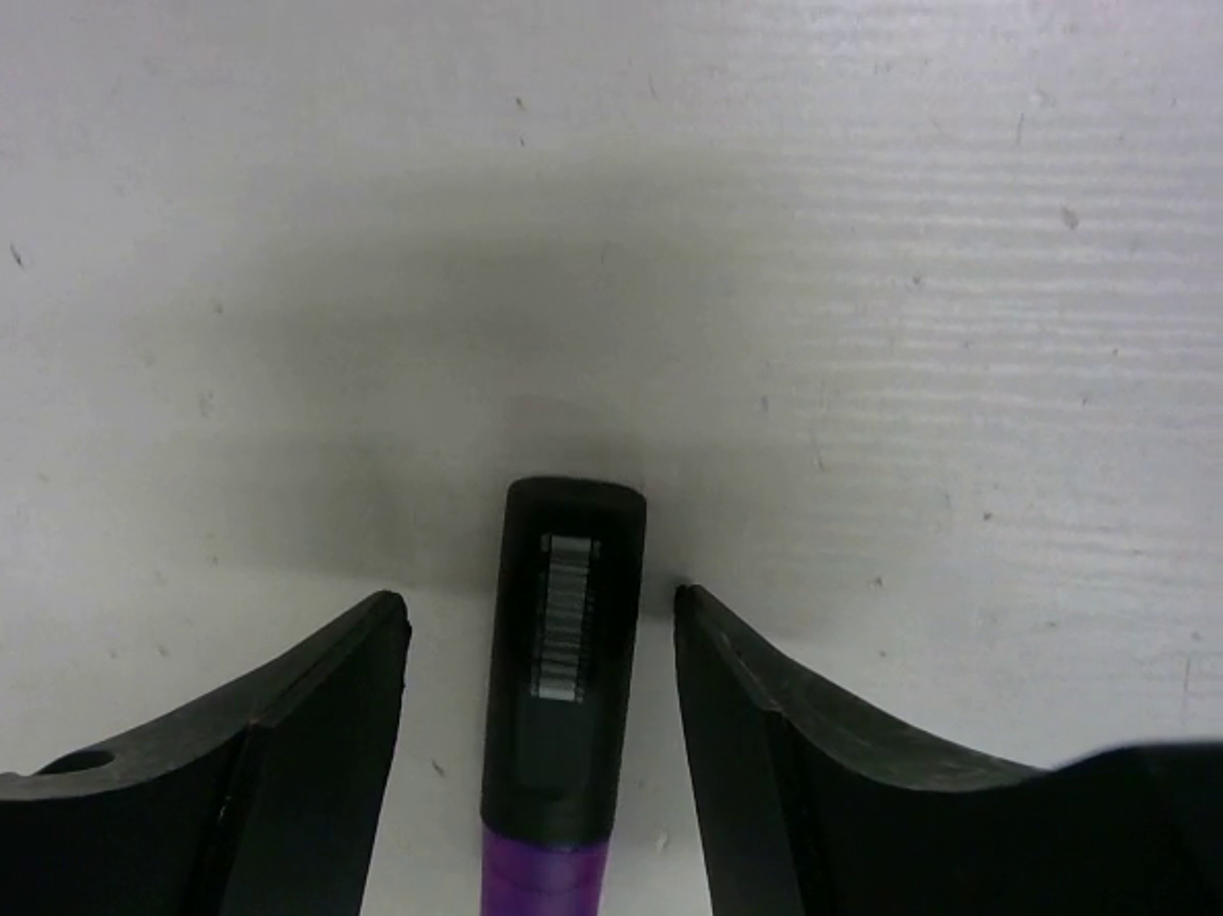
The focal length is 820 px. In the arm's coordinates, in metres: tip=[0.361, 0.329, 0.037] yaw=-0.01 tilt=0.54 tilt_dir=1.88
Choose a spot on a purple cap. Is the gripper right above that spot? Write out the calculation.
Purple cap: pixel (538, 890)
Spot straight below the gripper: (539, 605)
Offset right in the image ≈ 0.002 m
Offset up in the image ≈ -0.055 m
Image right, in the arm's axes = (cos(yaw), sin(yaw)) = (cos(-0.01), sin(-0.01)) = (1.000, -0.010)
Image up, in the arm's axes = (-sin(yaw), cos(yaw)) = (0.010, 1.000)
Move = offset right * image right + offset up * image up = 0.002 * (1.000, -0.010) + (-0.055) * (0.010, 1.000) = (0.001, -0.055) m
Goal = tip + move = (0.361, 0.329) + (0.001, -0.055) = (0.362, 0.274) m
Distance to move = sqrt(0.001^2 + (-0.055)^2) = 0.055 m
Lined up (within 0.02 m)? 0.055 >= 0.02, so no
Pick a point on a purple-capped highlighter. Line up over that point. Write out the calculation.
Purple-capped highlighter: pixel (571, 550)
Spot straight below the gripper: (539, 605)
Offset right in the image ≈ 0.008 m
Offset up in the image ≈ 0.014 m
Image right, in the arm's axes = (cos(yaw), sin(yaw)) = (cos(-0.01), sin(-0.01)) = (1.000, -0.010)
Image up, in the arm's axes = (-sin(yaw), cos(yaw)) = (0.010, 1.000)
Move = offset right * image right + offset up * image up = 0.008 * (1.000, -0.010) + 0.014 * (0.010, 1.000) = (0.008, 0.014) m
Goal = tip + move = (0.361, 0.329) + (0.008, 0.014) = (0.369, 0.343) m
Distance to move = sqrt(0.008^2 + 0.014^2) = 0.016 m
Already lined up (within 0.02 m)? 0.016 < 0.02, so yes
